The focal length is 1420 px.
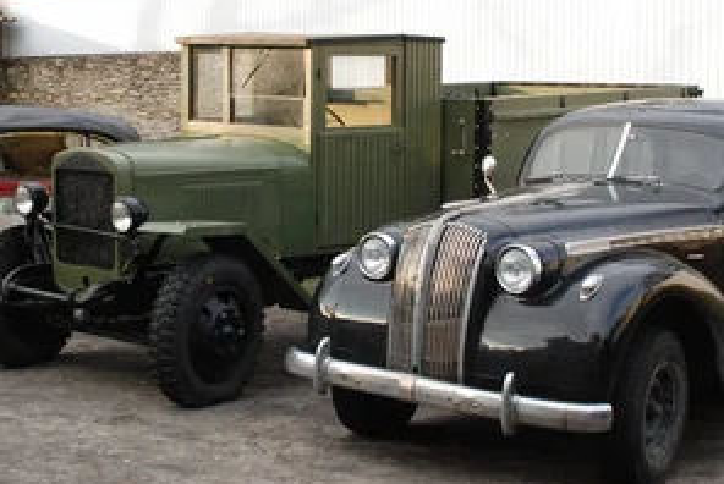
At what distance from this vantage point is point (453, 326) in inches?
250

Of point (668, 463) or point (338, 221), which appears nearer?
point (668, 463)

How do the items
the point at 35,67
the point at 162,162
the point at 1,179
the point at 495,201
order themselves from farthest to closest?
the point at 35,67
the point at 1,179
the point at 162,162
the point at 495,201

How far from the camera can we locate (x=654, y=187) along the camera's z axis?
7274 millimetres

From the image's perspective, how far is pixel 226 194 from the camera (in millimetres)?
8578

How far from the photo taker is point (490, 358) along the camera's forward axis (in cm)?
623

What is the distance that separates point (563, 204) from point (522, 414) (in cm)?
132

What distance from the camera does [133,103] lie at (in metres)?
21.9

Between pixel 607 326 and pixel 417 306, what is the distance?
891 mm

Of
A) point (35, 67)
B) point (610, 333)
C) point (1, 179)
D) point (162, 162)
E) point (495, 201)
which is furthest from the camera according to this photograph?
point (35, 67)

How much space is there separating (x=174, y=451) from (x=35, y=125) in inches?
160

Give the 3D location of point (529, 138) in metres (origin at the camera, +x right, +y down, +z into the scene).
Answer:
(1.15, -0.72, 9.77)

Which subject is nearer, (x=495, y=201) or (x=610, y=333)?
(x=610, y=333)

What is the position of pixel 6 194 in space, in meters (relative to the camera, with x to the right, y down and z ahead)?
(-2.62, -0.35, 10.31)

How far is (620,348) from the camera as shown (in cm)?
612

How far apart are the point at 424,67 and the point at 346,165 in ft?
2.98

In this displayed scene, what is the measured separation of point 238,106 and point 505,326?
12.2 feet

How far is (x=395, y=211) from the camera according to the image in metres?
9.43

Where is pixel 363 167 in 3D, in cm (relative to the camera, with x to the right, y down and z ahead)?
(1, -49, 923)

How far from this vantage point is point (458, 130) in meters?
9.65

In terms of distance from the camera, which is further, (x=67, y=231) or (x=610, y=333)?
(x=67, y=231)

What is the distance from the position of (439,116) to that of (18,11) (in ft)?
51.6

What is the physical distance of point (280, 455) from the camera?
701 cm
